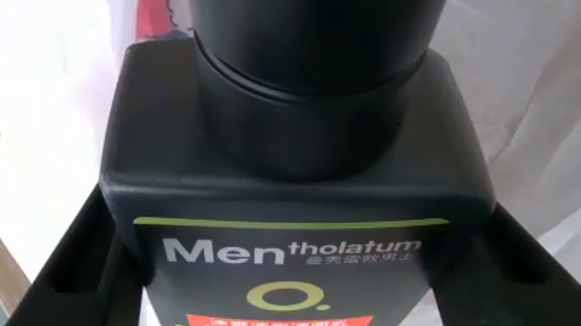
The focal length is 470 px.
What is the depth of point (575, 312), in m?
0.076
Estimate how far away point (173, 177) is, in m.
0.077
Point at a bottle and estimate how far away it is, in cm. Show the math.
Pixel: (294, 181)
Endpoints: (106, 143), (469, 119)
Size in pixels = sqrt((469 - 106)**2 + (143 - 119)**2) = 364 px
Actual size ~ 6.6 cm
Depth = focal length * actual size / size in pixels = 470 * 6.6 / 364 = 8.5 cm
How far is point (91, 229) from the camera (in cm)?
9.4
